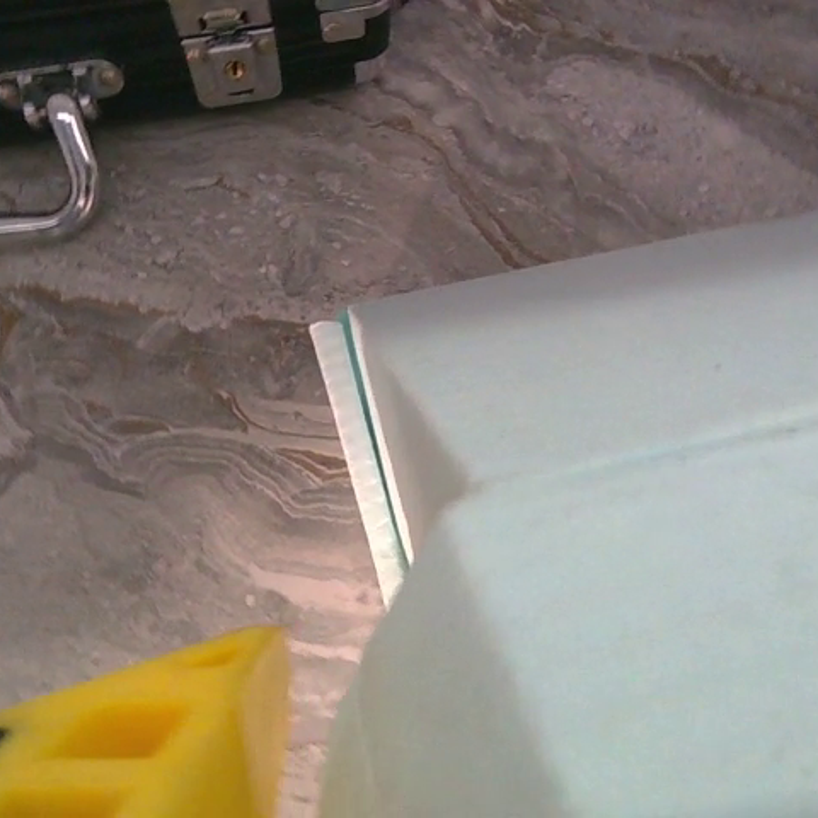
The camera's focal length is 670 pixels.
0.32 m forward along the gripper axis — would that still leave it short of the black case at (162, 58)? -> no
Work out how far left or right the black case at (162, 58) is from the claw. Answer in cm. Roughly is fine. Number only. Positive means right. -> -8
